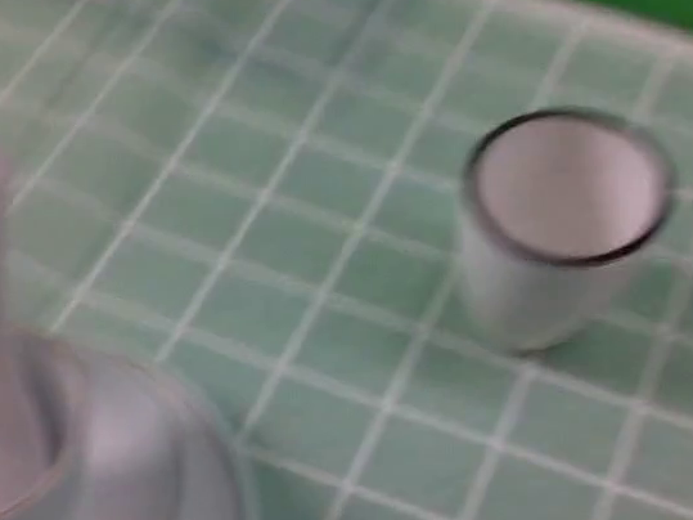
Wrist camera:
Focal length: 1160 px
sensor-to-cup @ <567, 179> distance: 45 cm
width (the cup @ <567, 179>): 7 cm
